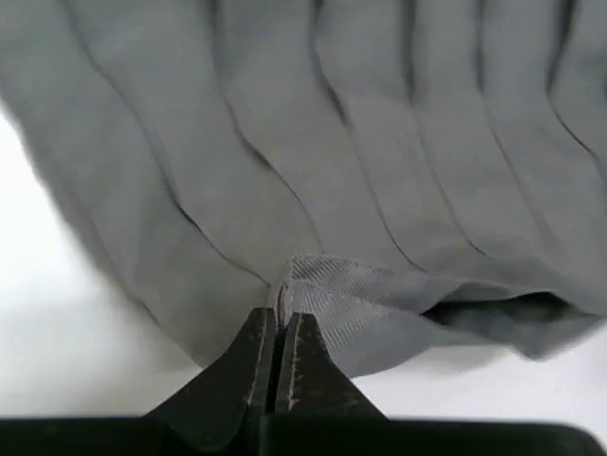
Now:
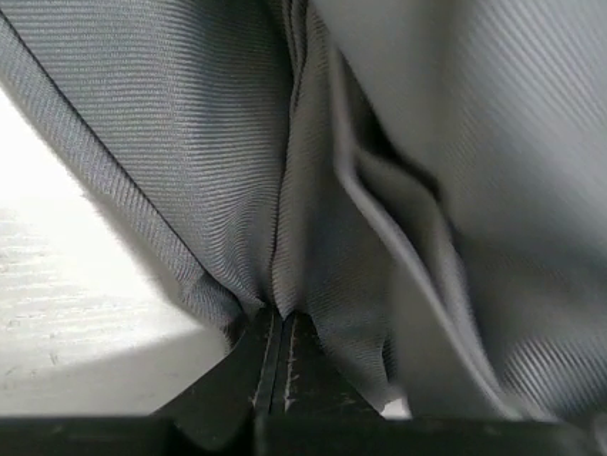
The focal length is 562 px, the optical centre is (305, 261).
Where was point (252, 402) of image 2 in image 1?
on the gripper
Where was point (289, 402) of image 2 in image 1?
on the gripper
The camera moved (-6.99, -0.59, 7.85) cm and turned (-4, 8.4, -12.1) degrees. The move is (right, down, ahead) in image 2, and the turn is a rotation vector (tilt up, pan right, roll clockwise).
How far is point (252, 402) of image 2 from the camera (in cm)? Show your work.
In image 1: it moves with the camera, so can't triangulate
Depth ~ 8.6 cm
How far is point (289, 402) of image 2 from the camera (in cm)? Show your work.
In image 1: it moves with the camera, so can't triangulate
Depth ~ 8.6 cm
